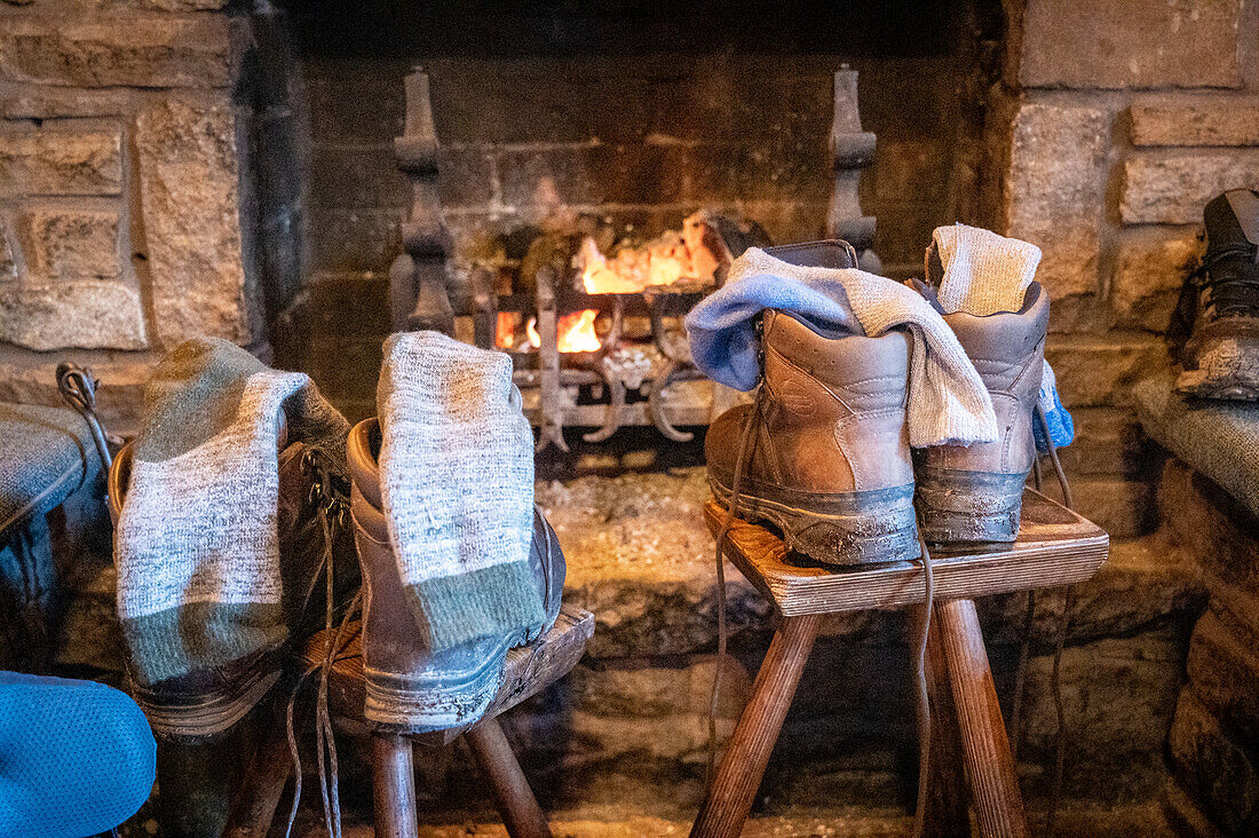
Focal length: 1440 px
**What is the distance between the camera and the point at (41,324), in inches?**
49.3 in

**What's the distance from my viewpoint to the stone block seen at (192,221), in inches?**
48.9 in

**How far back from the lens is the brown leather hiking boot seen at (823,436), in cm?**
90.2 cm

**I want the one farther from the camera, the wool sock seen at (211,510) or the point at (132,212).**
The point at (132,212)

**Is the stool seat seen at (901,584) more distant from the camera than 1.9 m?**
No

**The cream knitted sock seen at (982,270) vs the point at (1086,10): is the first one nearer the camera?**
Yes

